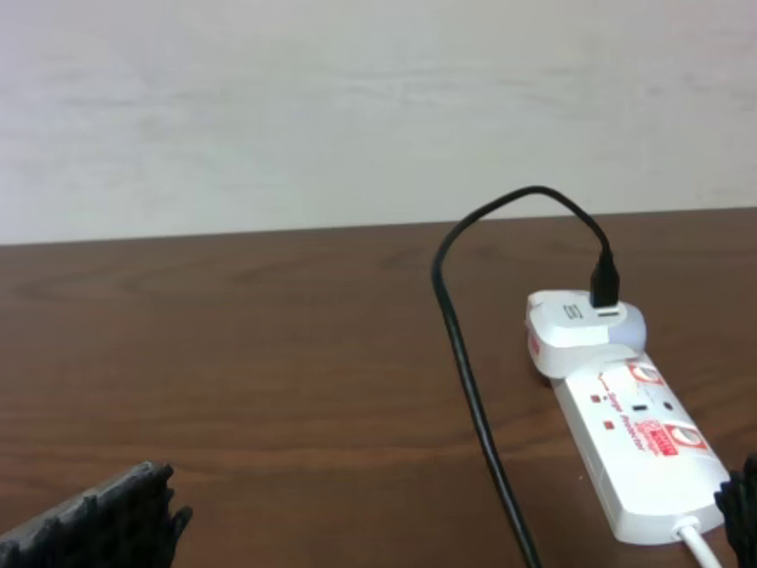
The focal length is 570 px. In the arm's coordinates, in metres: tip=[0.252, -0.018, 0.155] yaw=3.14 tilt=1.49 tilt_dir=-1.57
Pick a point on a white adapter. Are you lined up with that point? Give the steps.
White adapter: at (572, 322)
Where the gripper would land if it went straight down: below the image
Error right in the image ≈ 0.076 m
Error up in the image ≈ 0.230 m
Image right, in the arm's axes = (cos(yaw), sin(yaw)) = (cos(3.14), sin(3.14)) = (-1.000, 0.002)
Image up, in the arm's axes = (-sin(yaw), cos(yaw)) = (-0.002, -1.000)
Move = error right × image right + error up × image up = 0.076 × (-1.000, 0.002) + 0.230 × (-0.002, -1.000) = (-0.076, -0.230) m
New position = tip + move = (0.252, -0.018) + (-0.076, -0.230) = (0.176, -0.248) m
Distance to move = √((-0.076)² + (-0.230)²) = 0.242 m
Lined up (within 0.02 m)? 0.242 ≥ 0.02, so no
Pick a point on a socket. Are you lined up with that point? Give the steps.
Socket: at (634, 433)
Where the gripper would land if it went straight down: below the image
Error right in the image ≈ 0.099 m
Error up in the image ≈ 0.166 m
Image right, in the arm's axes = (cos(yaw), sin(yaw)) = (cos(3.14), sin(3.14)) = (-1.000, 0.002)
Image up, in the arm's axes = (-sin(yaw), cos(yaw)) = (-0.002, -1.000)
Move = error right × image right + error up × image up = 0.099 × (-1.000, 0.002) + 0.166 × (-0.002, -1.000) = (-0.099, -0.166) m
New position = tip + move = (0.252, -0.018) + (-0.099, -0.166) = (0.153, -0.184) m
Distance to move = √((-0.099)² + (-0.166)²) = 0.193 m
Lined up (within 0.02 m)? 0.193 ≥ 0.02, so no
